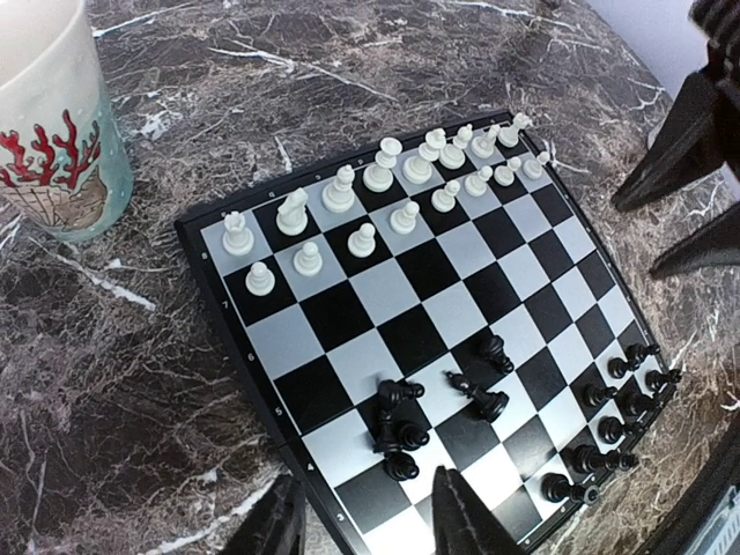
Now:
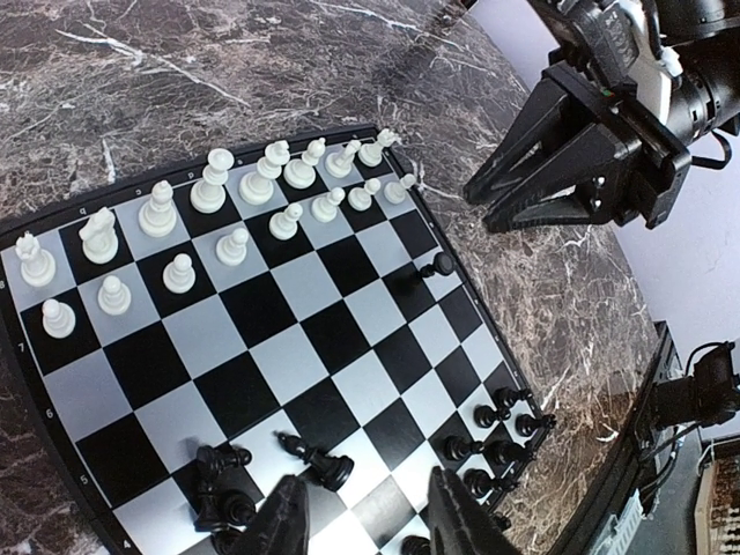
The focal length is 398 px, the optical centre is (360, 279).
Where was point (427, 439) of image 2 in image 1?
[568, 385]
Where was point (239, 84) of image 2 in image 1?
[385, 82]
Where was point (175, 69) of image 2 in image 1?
[325, 74]
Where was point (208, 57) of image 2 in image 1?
[352, 60]
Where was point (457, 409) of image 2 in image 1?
[594, 360]
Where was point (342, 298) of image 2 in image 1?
[496, 260]
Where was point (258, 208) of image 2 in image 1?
[420, 186]
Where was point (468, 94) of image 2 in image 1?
[586, 73]
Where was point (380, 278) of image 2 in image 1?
[527, 243]
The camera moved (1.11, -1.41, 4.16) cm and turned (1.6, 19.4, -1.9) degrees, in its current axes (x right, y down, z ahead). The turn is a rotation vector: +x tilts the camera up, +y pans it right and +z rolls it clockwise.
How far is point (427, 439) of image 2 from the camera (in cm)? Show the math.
Same point in image 1: (568, 385)
Lens distortion: too large to triangulate
Estimated depth ≈ 21.8 cm
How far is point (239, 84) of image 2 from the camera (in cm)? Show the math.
Same point in image 1: (385, 82)
Lens distortion: too large to triangulate
Estimated depth ≈ 26.3 cm
